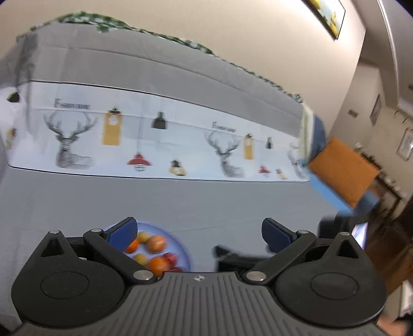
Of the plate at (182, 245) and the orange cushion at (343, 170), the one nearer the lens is the plate.
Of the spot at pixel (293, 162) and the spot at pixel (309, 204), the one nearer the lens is the spot at pixel (309, 204).
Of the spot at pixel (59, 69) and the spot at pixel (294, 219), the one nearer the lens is the spot at pixel (59, 69).
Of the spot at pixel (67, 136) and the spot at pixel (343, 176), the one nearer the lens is the spot at pixel (67, 136).
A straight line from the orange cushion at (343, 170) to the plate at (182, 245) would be 1340 mm long.
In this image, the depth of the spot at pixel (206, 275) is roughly 61 mm.
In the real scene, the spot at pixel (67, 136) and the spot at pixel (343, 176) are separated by 1612 mm, point to point.
